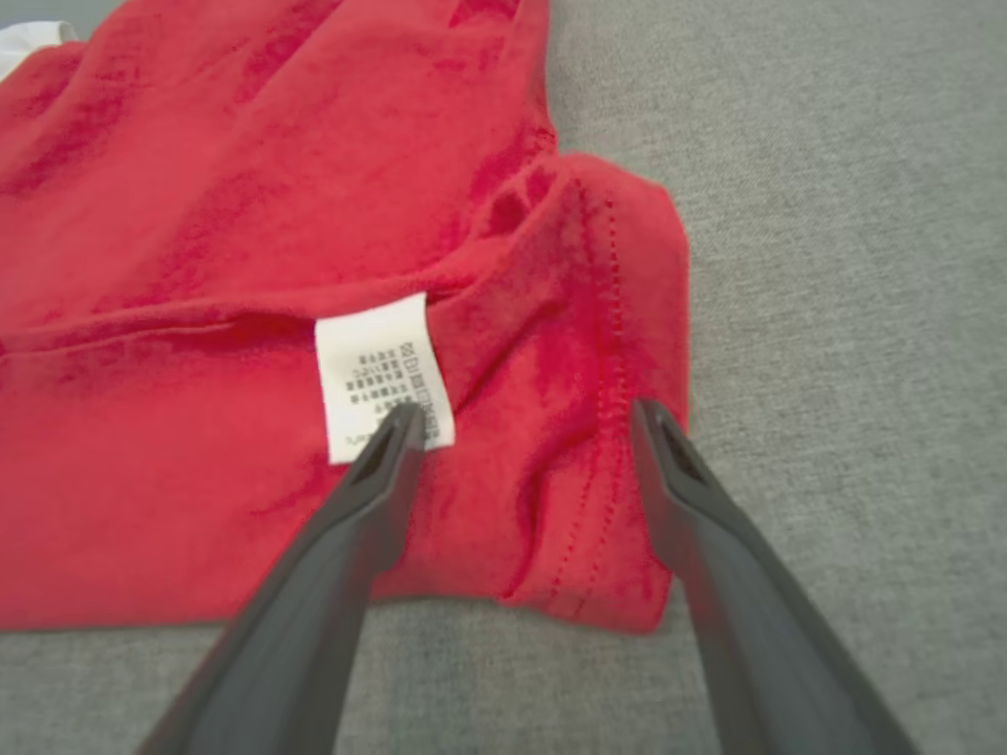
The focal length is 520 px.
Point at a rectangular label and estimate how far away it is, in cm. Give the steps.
Location: (370, 368)
Endpoints: (322, 388), (438, 369)
Size in the image = √((438 - 322)² + (388 - 369)²) = 118 px
Real size ≈ 2.6 cm
Depth = focal length × real size / size in the image = 520 × 2.6 / 118 = 11.5 cm
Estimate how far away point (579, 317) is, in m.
0.107
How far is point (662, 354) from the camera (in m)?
0.105
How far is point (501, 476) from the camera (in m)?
0.102
